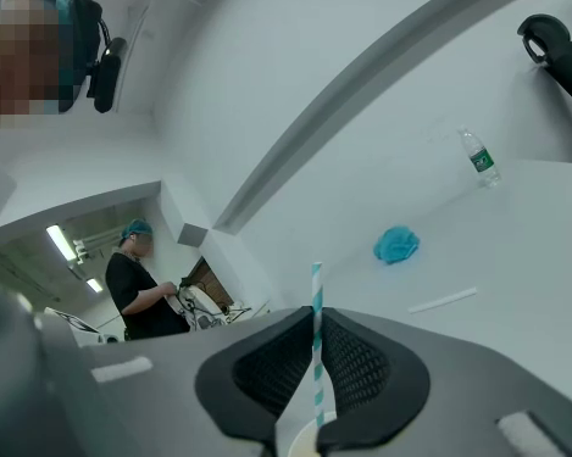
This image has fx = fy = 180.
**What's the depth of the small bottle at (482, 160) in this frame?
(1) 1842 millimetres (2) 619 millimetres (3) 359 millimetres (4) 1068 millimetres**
3

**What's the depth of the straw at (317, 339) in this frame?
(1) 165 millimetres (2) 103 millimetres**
2

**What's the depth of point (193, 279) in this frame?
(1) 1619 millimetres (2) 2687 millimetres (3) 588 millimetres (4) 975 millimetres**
2

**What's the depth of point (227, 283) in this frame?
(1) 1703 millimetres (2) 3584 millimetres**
1

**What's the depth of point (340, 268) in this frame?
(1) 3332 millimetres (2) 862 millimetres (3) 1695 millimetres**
2

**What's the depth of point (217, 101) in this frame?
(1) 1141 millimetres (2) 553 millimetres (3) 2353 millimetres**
1

